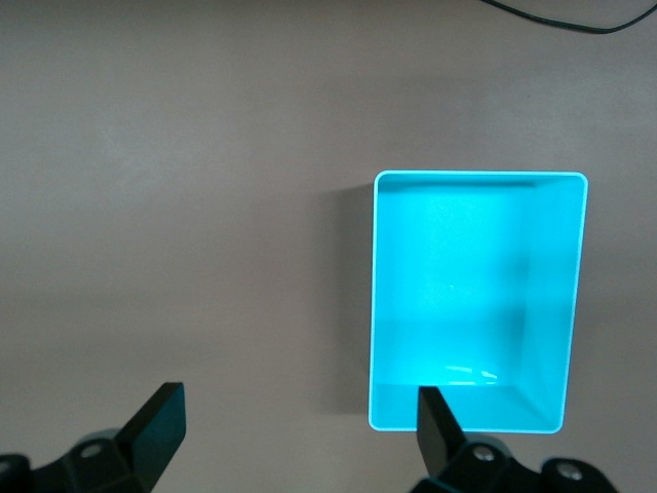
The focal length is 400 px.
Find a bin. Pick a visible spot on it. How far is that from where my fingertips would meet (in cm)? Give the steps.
Where the fingertips would meet: at (304, 392), depth ≈ 16.4 cm
Bin: at (451, 289), depth ≈ 56.3 cm
Ahead = object depth - fingertip depth = 56.3 - 16.4 = 39.9 cm
Right of the fingertips ≈ 18.1 cm
Down from the fingertips ≈ -0.2 cm
Total distance = sqrt(ahead^2 + right^2 + down^2) = sqrt(39.9^2 + 18.1^2 + (-0.2)^2) = 43.8 cm
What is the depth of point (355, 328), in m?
0.579
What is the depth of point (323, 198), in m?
0.552
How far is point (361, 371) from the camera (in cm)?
58.8
